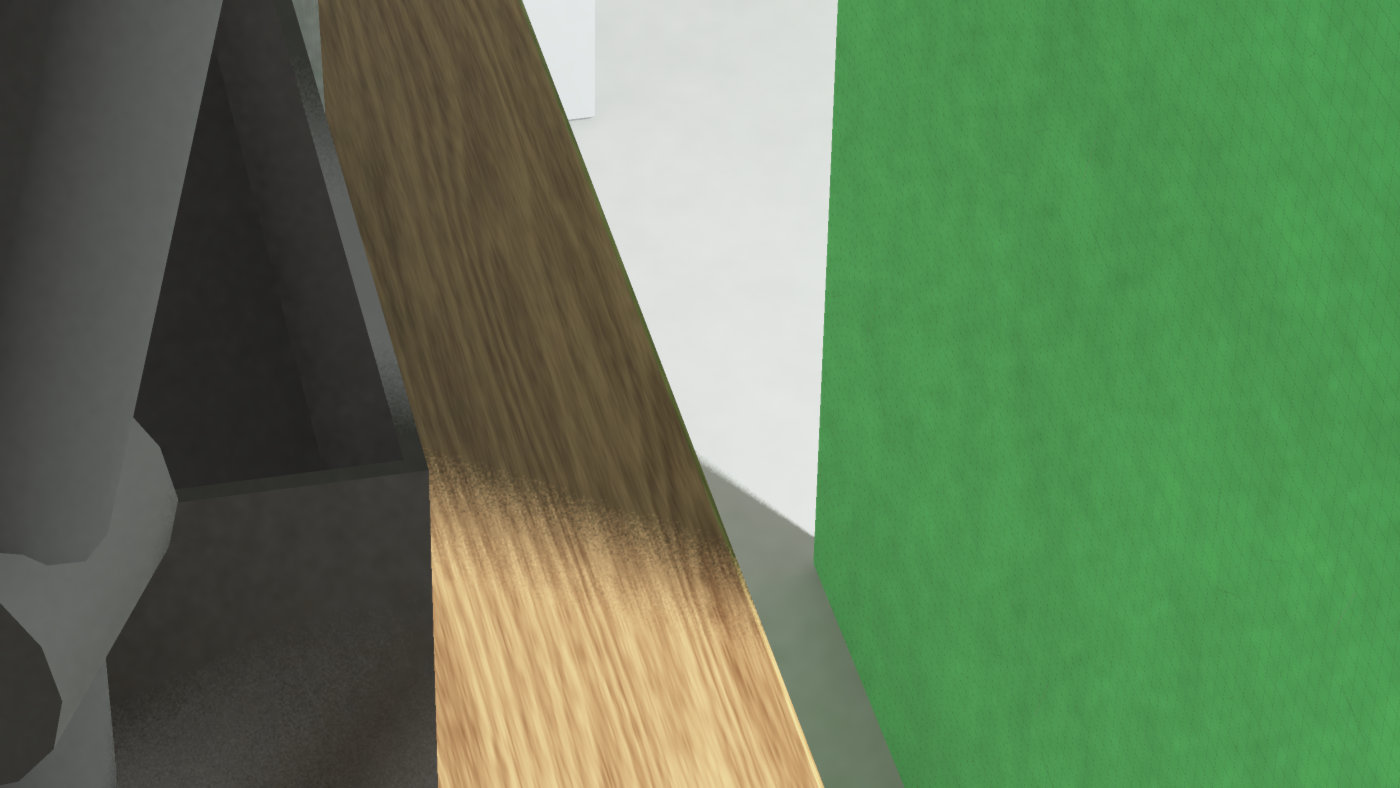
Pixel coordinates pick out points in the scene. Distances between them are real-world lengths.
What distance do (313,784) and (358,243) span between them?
0.136 metres

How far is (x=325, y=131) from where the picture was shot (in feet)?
3.508

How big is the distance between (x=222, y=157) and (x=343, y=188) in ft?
0.746

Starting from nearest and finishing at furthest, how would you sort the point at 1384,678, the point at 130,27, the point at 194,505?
the point at 130,27
the point at 194,505
the point at 1384,678

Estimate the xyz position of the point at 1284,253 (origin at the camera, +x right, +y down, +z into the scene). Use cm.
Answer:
(22.1, -5.3, 155.5)

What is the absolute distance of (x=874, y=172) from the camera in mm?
2161

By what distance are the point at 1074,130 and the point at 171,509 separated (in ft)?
3.171

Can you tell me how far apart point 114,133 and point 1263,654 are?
3.110 feet

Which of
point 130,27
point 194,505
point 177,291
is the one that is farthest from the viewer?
point 177,291

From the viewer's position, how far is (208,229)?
1237mm

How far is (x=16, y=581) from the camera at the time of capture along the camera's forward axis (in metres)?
0.829

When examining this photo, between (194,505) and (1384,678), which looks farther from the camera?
(1384,678)

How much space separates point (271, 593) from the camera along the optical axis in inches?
38.10

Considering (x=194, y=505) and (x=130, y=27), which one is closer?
(x=130, y=27)

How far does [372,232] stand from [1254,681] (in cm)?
54.8

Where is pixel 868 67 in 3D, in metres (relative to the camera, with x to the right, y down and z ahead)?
(0.088, -0.171, 2.145)

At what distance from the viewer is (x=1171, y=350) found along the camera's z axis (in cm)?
170.5

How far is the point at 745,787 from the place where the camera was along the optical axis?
1049 millimetres

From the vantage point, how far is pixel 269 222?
3.973 feet

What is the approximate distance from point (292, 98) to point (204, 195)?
0.155 metres

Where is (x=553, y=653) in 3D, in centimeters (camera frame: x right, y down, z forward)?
(-3.9, 6.9, 108.9)

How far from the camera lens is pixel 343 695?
992 millimetres
